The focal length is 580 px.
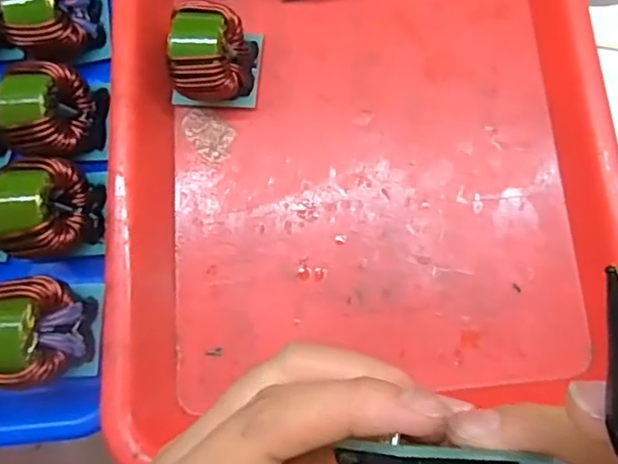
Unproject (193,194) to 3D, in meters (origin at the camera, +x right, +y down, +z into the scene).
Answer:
(-0.061, -0.023, 0.327)

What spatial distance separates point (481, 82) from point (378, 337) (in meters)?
0.15

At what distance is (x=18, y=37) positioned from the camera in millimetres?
318

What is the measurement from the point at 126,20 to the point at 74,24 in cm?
2.9

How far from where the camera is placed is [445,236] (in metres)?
0.30

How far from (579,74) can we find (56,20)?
0.27 m

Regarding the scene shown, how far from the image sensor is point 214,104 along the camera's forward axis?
0.33 m

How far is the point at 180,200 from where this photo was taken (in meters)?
0.33

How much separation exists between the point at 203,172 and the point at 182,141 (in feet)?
0.07

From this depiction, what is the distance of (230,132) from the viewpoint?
1.082 ft

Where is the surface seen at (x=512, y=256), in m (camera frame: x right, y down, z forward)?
(0.107, 0.012, 0.292)

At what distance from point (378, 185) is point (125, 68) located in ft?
0.48

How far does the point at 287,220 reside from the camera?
0.32 meters

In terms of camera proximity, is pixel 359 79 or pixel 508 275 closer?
pixel 508 275

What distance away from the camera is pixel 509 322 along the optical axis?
28.8 cm

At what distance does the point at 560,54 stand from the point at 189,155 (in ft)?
0.69

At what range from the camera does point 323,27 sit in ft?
1.08

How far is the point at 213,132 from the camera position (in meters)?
0.33

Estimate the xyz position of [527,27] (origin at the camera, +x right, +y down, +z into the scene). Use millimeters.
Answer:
(127, -119, 308)

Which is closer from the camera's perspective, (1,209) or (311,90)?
(1,209)

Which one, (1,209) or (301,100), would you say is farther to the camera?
(301,100)
